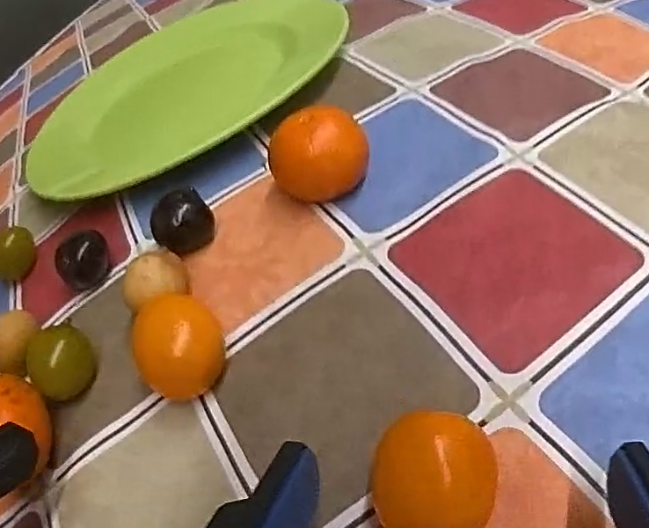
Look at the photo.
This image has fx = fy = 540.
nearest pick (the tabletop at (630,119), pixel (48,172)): The tabletop at (630,119).
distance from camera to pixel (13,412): 6.4in.
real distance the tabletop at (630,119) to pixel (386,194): 4.5in.
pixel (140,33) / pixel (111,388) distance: 16.2in.
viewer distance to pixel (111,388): 7.5in.
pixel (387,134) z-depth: 9.6in.
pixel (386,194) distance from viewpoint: 8.4in.
